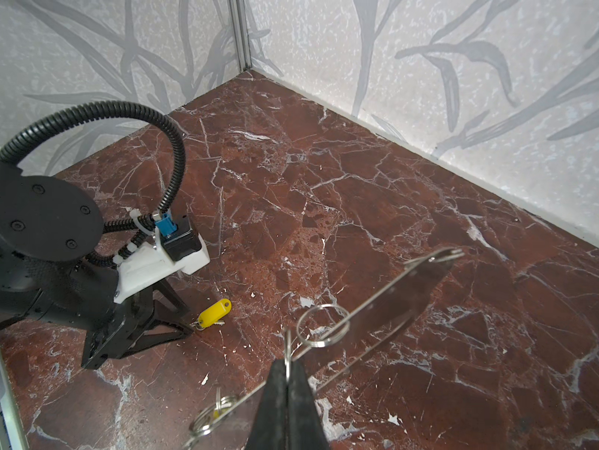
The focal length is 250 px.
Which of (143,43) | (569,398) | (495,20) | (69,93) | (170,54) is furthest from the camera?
(170,54)

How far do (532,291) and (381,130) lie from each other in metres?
0.388

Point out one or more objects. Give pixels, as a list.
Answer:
- keyring (216, 313)

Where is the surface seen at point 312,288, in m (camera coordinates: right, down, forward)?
(0.017, 0.088, 0.373)

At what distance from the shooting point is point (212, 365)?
316 millimetres

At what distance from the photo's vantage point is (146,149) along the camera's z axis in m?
0.539

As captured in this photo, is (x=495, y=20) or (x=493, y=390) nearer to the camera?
(x=493, y=390)

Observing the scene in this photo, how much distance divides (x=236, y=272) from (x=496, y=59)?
1.649ft

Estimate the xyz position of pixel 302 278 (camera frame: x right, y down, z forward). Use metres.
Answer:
(0.003, 0.075, 0.382)

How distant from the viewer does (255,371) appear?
0.313 m

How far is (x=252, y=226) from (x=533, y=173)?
1.602 ft

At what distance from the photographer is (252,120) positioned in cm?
59.5

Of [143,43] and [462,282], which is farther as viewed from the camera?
[143,43]

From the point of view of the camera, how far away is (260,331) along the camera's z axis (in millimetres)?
339

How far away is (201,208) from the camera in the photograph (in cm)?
45.2

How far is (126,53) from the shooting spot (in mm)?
548

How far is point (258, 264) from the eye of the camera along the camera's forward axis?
1.286ft

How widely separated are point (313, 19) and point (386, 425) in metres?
0.693
